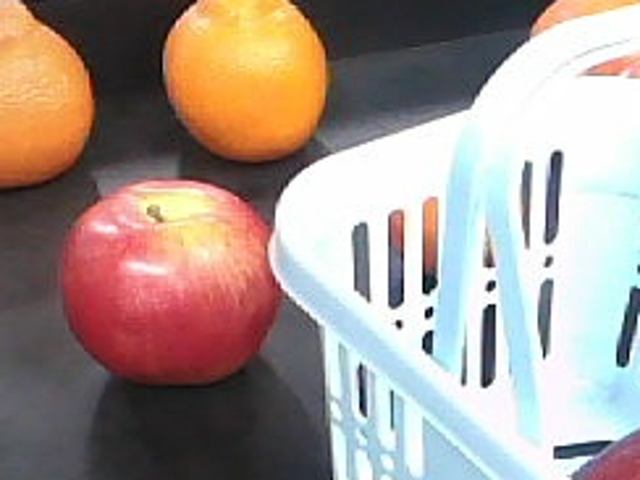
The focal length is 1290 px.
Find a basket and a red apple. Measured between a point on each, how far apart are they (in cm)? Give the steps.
Basket: pixel (638, 263), depth ≈ 55.9 cm
Red apple: pixel (171, 289), depth ≈ 54.1 cm
Gap in the image plane ≈ 19.8 cm
Depth gap = 55.9 − 54.1 = 1.8 cm
Distance = √(gap in the image plane² + depth gap²) = √(19.8² + 1.8²) = 19.9 cm
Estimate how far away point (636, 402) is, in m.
0.589
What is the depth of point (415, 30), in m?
0.873
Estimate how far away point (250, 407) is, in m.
0.585
